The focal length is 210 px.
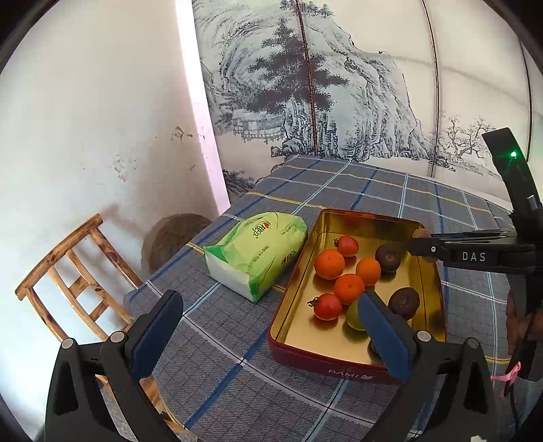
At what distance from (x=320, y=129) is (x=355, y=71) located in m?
0.280

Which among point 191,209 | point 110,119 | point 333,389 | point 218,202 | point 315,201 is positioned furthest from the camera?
point 218,202

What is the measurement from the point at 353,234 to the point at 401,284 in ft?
0.404

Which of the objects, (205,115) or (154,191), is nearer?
(154,191)

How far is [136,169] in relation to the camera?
27.70 inches

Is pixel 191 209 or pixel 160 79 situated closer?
pixel 160 79

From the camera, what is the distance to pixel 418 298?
0.621 ft

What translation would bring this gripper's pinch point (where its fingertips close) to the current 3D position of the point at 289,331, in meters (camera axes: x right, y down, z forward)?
(0.022, 0.078, 0.086)

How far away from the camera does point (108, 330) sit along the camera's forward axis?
630 millimetres

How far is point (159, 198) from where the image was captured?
0.840 metres

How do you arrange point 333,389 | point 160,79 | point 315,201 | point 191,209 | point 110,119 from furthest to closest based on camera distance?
point 191,209, point 160,79, point 110,119, point 315,201, point 333,389

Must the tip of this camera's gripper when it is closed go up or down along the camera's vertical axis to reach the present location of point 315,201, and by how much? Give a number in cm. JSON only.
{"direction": "up", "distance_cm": 10.0}

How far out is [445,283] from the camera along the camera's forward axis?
224 mm

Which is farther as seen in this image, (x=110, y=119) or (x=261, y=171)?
(x=261, y=171)

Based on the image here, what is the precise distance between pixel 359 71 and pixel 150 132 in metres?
0.858

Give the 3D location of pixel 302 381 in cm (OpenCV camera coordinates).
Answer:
(3.2, 15.0, 16.7)

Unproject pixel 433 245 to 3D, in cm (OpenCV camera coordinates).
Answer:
(15.2, 1.3, 15.0)

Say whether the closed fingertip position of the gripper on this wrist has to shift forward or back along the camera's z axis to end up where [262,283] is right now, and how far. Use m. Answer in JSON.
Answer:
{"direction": "forward", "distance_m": 0.117}

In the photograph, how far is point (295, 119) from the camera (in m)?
0.746

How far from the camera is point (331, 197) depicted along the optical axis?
1.529 ft

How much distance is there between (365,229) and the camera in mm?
324

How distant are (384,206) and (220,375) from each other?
43.8 centimetres

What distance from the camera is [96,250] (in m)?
0.584

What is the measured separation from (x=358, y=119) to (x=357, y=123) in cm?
1.8

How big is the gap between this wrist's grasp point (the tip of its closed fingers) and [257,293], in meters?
0.126

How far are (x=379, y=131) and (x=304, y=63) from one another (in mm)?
384

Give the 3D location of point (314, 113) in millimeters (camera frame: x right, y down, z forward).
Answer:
(169, -454, 703)
